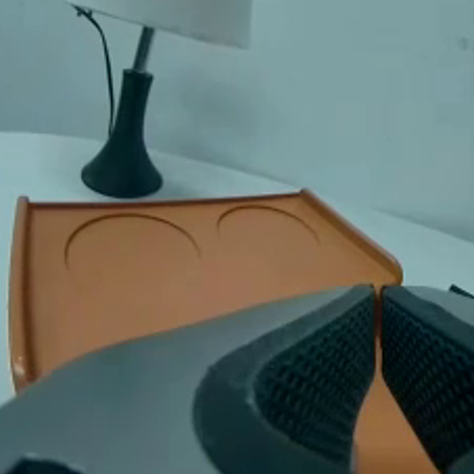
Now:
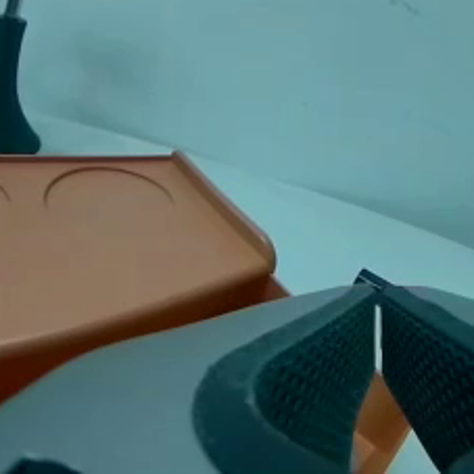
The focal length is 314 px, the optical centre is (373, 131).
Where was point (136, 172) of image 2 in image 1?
[280, 209]
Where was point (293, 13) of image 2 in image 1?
[380, 62]
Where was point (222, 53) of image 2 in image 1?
[319, 98]
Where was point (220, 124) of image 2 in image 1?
[317, 159]
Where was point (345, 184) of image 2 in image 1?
[425, 211]
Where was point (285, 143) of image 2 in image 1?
[373, 175]
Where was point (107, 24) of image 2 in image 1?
[213, 73]
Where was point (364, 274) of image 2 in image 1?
[457, 290]
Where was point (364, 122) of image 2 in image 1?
[443, 155]
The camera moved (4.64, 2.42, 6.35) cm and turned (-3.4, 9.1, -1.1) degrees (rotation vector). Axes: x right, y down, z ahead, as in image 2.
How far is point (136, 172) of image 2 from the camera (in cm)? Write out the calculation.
Match in image 1: (280, 209)
Lens distortion: too large to triangulate
Depth by eye ≈ 20.3 cm
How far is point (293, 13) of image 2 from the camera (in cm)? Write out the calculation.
Match in image 1: (380, 62)
Lens distortion: too large to triangulate
Depth by eye ≈ 41.2 cm
